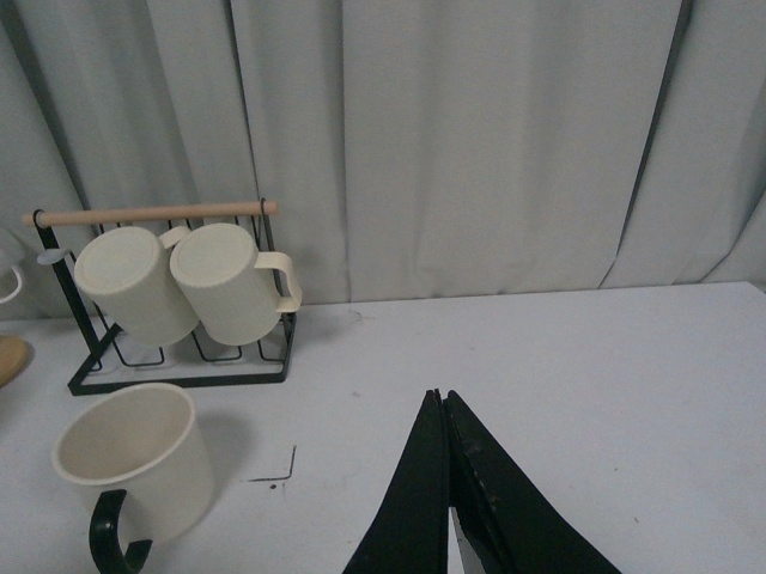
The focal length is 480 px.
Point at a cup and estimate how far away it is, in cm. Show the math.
Pixel: (134, 451)
Opposite edges: (108, 397), (168, 539)
Size in pixels = √((168 - 108)² + (539 - 397)²) = 154 px
Physical size ≈ 11.7 cm
Distance = focal length × physical size / size in pixels = 480 × 11.7 / 154 = 36.5 cm
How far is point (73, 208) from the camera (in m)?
0.526
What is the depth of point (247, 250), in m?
0.421
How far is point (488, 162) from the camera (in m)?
0.521
